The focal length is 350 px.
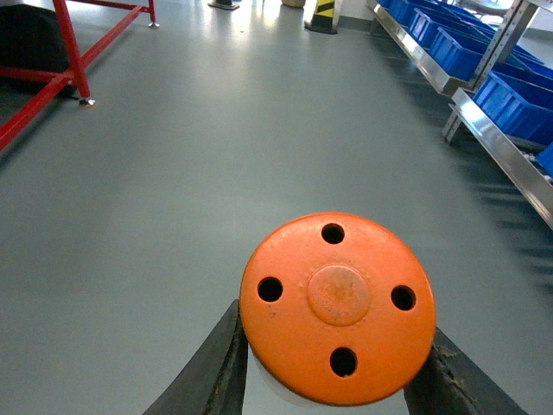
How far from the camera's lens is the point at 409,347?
70 mm

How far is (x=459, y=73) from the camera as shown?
6.651 ft

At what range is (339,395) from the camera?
0.219 ft

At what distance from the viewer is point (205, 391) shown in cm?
6.4

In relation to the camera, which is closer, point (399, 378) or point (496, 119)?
point (399, 378)

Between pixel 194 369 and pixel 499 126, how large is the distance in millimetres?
1891

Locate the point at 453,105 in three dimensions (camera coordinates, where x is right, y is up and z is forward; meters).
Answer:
(0.945, 0.602, 1.903)

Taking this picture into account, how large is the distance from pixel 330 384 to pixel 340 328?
0.01m

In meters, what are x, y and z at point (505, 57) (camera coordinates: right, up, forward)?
(1.162, 0.818, 1.786)

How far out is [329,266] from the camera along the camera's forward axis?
7.5 centimetres

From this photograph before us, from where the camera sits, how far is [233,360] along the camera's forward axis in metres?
0.07

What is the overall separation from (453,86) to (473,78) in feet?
0.35

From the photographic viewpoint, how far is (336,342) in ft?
0.23

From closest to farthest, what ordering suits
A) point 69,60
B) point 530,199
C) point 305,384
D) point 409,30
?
point 305,384
point 530,199
point 69,60
point 409,30

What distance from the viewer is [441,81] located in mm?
2017

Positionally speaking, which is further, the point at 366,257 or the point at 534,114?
the point at 534,114

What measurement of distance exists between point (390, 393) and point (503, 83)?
6.352 feet

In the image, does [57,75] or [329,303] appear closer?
[329,303]

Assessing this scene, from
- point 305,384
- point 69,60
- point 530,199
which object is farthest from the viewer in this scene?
point 69,60

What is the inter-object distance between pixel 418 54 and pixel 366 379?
8.603 ft

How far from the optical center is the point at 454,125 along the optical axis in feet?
6.88

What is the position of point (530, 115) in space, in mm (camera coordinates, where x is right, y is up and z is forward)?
(1089, 435, 1503)

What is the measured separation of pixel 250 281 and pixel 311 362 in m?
0.02
